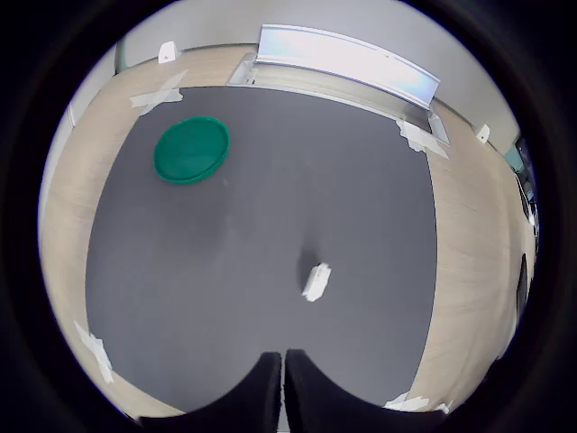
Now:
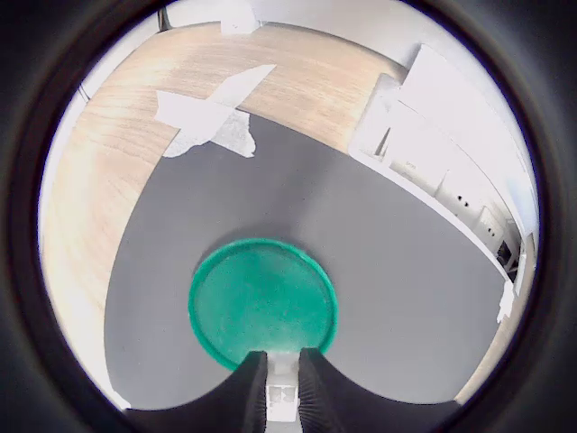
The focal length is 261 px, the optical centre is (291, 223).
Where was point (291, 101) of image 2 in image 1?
[198, 78]
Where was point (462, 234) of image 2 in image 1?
[309, 95]
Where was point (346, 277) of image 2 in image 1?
[232, 122]
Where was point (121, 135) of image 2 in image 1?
[112, 121]
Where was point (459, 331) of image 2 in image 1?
[345, 143]
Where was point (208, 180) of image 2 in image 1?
[163, 113]
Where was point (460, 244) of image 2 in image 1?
[309, 99]
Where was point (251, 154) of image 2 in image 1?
[181, 99]
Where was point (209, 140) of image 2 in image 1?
[162, 102]
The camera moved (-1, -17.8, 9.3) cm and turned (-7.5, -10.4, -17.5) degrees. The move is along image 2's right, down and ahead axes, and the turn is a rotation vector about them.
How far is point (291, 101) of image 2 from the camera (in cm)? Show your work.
In image 1: (198, 78)
Lens distortion: too large to triangulate
Depth by eye: about 16.4 cm
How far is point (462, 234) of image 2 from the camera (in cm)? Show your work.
In image 1: (309, 95)
Lens distortion: too large to triangulate
Depth by eye: about 14.9 cm
